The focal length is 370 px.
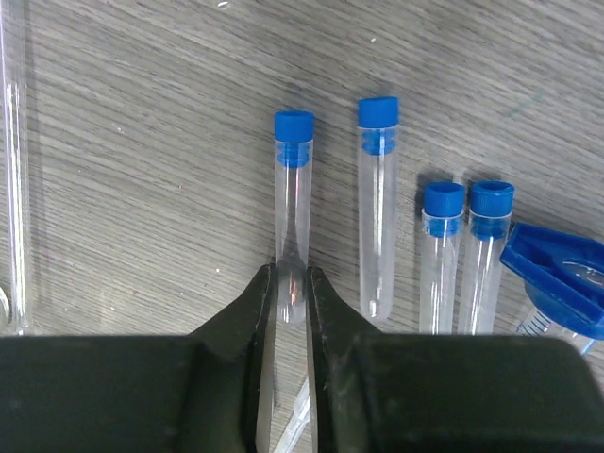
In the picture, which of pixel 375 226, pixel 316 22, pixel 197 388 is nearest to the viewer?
pixel 197 388

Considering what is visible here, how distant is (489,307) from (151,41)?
158 millimetres

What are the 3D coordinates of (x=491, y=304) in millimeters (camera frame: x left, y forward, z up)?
(-78, 147, -29)

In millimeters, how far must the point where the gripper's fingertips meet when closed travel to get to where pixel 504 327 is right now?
91

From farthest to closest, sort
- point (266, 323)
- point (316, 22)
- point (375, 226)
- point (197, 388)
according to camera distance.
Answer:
point (375, 226) → point (316, 22) → point (266, 323) → point (197, 388)

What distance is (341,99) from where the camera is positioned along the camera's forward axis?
0.123m

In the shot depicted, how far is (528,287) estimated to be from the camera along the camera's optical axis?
11.8 cm

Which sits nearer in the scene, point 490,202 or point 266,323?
point 266,323

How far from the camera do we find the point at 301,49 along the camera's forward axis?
0.118 m

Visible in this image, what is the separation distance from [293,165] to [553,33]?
8.7 centimetres

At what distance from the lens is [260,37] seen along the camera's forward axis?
0.386 ft

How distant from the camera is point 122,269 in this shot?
159mm

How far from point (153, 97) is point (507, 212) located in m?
0.128

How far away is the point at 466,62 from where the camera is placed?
11.5 cm

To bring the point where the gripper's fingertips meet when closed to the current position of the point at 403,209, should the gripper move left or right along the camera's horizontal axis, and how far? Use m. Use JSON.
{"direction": "right", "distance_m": 0.041}

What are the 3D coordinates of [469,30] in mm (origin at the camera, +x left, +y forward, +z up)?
(-52, 112, 61)

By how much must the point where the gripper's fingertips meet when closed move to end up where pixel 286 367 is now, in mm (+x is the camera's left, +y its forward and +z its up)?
(3, 23, -46)

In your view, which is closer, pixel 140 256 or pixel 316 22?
pixel 316 22

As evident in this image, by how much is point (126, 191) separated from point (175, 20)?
0.211 feet

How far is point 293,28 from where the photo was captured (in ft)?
0.380

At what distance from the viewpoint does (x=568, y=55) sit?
0.366 feet

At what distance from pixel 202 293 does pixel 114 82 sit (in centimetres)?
8.8

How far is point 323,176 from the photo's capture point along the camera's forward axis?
0.134 metres

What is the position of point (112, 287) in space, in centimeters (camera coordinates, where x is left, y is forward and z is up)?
(8.2, 16.4, -2.5)

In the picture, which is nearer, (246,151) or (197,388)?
(197,388)

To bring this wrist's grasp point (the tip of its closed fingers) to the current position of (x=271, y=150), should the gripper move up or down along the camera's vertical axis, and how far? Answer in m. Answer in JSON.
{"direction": "up", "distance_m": 0.046}

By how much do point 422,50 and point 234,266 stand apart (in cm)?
10.4
